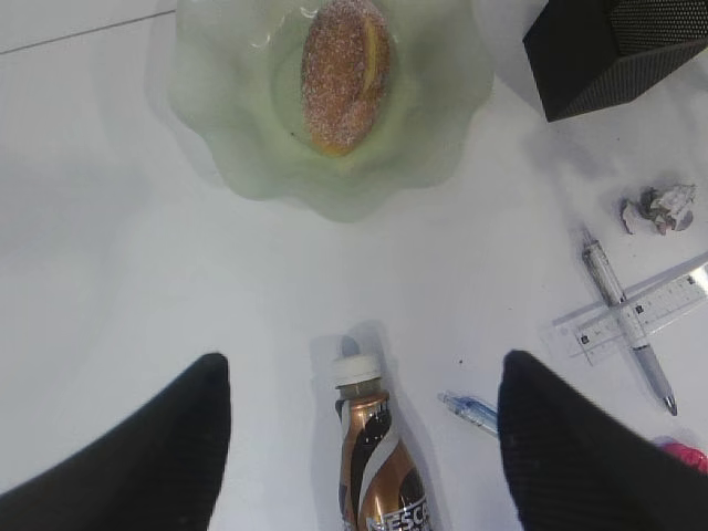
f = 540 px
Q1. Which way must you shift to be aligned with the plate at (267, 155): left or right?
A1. Left

